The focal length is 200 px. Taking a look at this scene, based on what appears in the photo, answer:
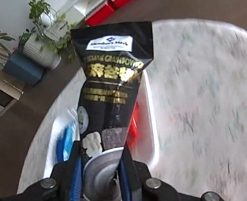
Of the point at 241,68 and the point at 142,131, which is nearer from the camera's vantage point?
the point at 241,68

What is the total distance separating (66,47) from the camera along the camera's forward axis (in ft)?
7.054

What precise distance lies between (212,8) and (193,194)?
47.21 inches

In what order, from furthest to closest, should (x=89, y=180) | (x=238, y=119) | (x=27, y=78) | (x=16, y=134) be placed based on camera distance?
(x=27, y=78) > (x=16, y=134) > (x=238, y=119) > (x=89, y=180)

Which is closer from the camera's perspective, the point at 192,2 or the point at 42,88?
the point at 192,2

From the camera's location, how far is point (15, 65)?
225.3cm

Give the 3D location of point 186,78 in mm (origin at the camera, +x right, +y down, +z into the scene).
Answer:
(102, -34, 301)

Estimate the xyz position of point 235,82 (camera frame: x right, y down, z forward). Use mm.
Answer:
(156, -24, 237)

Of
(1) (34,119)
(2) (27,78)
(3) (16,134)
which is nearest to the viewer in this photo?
(1) (34,119)

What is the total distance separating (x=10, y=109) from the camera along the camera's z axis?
3.032 m

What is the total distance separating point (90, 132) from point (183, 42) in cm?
30.3

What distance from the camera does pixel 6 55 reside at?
232.9cm

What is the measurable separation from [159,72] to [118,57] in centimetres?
25.3

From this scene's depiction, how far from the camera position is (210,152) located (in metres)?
0.217

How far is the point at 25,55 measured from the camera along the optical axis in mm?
2168

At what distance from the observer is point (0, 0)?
1.864 metres

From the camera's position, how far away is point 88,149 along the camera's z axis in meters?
0.101

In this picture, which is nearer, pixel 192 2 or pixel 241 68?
pixel 241 68

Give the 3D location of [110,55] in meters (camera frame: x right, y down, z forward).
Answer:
(-0.007, -0.026, 0.110)

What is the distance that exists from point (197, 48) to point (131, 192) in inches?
11.86

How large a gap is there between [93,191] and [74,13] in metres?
2.051

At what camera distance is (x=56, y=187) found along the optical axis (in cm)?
7.2

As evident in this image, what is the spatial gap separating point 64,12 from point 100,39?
79.38 inches
